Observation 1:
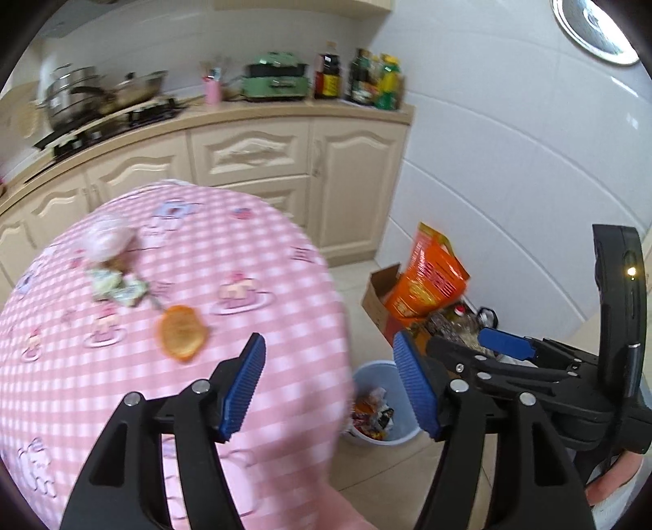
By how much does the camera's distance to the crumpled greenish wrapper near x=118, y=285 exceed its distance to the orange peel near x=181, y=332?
The camera's distance to the crumpled greenish wrapper near x=118, y=285 is greater than its distance to the orange peel near x=181, y=332 by 37mm.
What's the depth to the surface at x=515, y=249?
Looking through the camera, the surface at x=515, y=249 is about 591mm away.
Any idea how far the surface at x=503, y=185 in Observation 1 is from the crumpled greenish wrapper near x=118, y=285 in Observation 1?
The straight-line distance between the surface at x=503, y=185 in Observation 1 and the crumpled greenish wrapper near x=118, y=285 in Observation 1 is 874mm.
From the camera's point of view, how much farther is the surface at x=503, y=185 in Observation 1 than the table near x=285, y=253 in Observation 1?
The depth of the surface at x=503, y=185 in Observation 1 minus the depth of the table near x=285, y=253 in Observation 1 comes out to 303mm.
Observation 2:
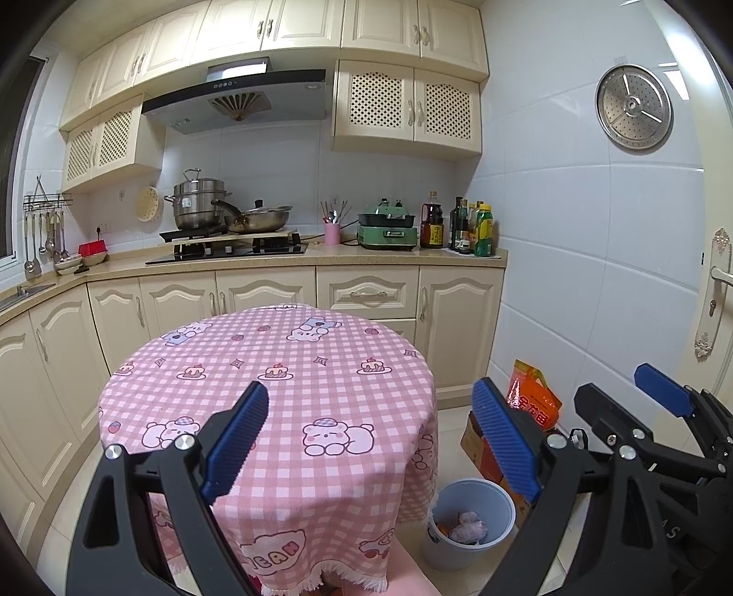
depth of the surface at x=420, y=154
Looking through the camera, the surface at x=420, y=154 is about 1428mm away.
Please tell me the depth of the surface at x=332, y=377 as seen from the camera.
The distance from the camera to the surface at x=332, y=377 is 412mm.
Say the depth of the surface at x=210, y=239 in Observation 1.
The camera sees the surface at x=210, y=239 in Observation 1 at a depth of 277mm.
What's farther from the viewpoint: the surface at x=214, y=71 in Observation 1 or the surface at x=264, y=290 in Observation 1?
Comparing how far the surface at x=214, y=71 in Observation 1 and the surface at x=264, y=290 in Observation 1 are from the camera, the farther is the surface at x=214, y=71 in Observation 1.
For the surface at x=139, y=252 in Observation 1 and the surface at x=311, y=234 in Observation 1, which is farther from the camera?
Between the surface at x=139, y=252 in Observation 1 and the surface at x=311, y=234 in Observation 1, the one lying at greater depth is the surface at x=311, y=234 in Observation 1.
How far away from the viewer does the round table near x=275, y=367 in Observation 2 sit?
Looking through the camera, the round table near x=275, y=367 in Observation 2 is about 431mm away.
